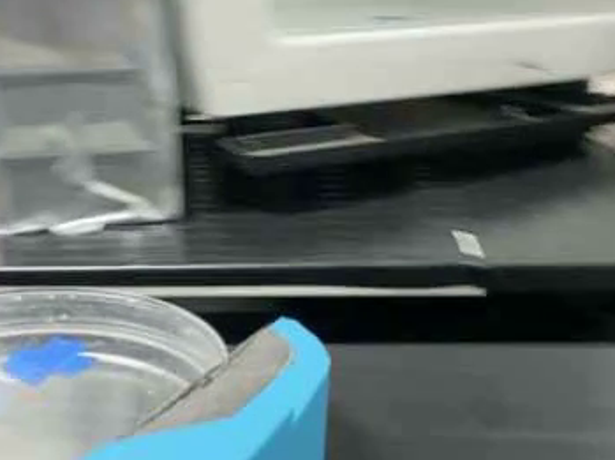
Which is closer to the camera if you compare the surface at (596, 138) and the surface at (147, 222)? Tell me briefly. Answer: It's the surface at (147, 222).
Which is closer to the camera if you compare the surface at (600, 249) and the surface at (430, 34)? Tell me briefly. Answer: It's the surface at (600, 249).
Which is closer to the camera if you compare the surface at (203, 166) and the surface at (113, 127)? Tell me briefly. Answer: It's the surface at (113, 127).
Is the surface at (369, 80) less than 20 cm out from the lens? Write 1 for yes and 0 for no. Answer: 0
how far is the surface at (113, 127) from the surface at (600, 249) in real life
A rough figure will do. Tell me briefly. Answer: Roughly 21 cm.
